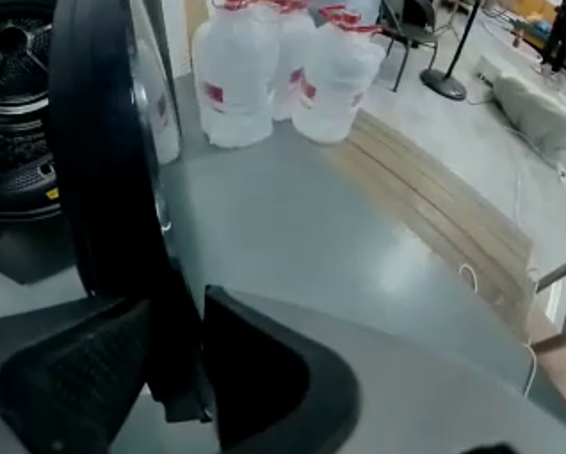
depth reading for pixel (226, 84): 73.2 cm
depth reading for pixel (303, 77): 98.7 cm
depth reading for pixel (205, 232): 77.7 cm
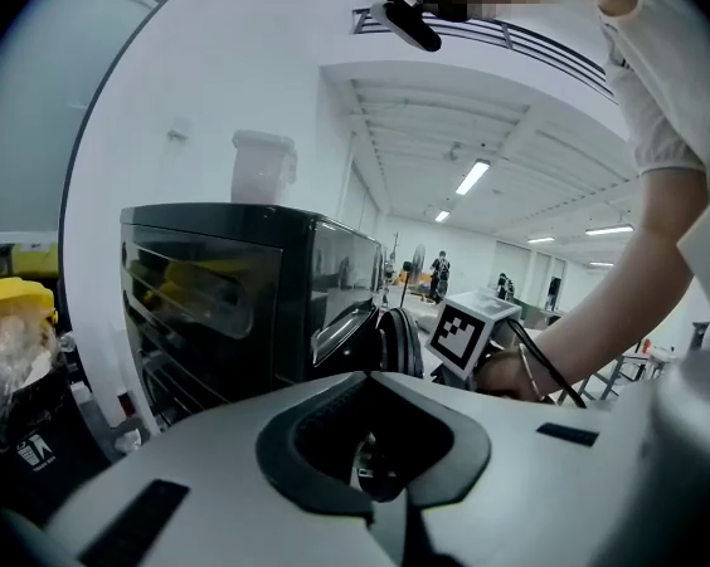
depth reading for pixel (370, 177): 372.7 cm
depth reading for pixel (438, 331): 20.6 cm
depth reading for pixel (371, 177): 375.8 cm
